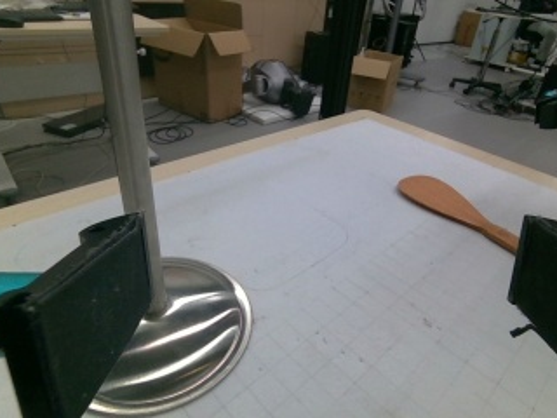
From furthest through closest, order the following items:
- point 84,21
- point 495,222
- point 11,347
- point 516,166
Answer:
point 84,21 > point 516,166 > point 495,222 > point 11,347

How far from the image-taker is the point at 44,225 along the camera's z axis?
391mm

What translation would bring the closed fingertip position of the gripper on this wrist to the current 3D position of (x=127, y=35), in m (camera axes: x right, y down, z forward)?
(-0.088, -0.092, 0.074)

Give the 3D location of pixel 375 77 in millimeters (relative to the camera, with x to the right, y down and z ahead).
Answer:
(678, -920, 2615)

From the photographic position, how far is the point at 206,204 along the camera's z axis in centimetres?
44.3

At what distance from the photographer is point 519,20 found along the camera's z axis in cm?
367.2

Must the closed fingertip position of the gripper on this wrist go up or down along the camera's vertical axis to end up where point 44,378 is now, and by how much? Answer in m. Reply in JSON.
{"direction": "down", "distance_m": 0.018}

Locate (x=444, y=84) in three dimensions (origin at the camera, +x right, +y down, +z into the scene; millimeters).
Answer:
(1661, -1242, 3693)

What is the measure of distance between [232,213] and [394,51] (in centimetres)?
377.2

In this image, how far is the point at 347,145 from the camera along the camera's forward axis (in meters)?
0.618

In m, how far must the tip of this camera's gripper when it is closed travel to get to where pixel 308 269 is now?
0.253

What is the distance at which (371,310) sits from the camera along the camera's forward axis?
12.61 inches

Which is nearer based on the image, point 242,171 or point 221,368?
point 221,368

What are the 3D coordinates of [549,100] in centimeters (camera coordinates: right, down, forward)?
(24.9, -10.0, 33.6)

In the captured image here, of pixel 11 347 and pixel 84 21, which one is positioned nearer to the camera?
pixel 11 347

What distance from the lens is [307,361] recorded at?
276mm

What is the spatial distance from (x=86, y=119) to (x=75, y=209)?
192.7 centimetres

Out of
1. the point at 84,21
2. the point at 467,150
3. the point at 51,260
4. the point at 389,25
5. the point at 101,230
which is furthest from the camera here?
the point at 389,25

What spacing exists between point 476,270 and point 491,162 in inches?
12.40

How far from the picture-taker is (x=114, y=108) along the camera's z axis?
20.1cm

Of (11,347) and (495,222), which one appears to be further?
(495,222)

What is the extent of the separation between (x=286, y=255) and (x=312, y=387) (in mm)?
141

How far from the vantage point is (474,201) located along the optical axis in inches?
19.45

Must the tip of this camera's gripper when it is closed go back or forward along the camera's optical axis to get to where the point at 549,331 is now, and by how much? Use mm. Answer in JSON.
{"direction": "back", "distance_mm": 40}

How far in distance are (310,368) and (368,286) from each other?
0.104 metres

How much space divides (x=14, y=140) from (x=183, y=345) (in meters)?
2.120

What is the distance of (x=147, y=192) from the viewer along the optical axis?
9.21 inches
